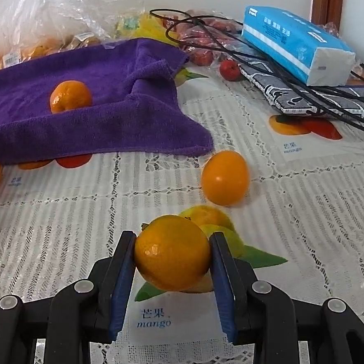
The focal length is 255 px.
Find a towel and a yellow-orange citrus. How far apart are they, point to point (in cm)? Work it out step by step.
Towel: at (112, 124), depth ≈ 20.2 cm
Yellow-orange citrus: at (173, 258), depth ≈ 9.7 cm
Difference across the image ≈ 8.9 cm
Depth difference = 20.2 − 9.7 = 10.5 cm
Distance = √(difference across the image² + depth difference²) = √(8.9² + 10.5²) = 13.8 cm
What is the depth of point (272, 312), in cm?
6.3
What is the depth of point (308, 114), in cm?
22.2
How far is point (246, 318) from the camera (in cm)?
6.6
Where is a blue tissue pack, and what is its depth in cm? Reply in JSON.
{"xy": [296, 44], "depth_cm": 24.9}
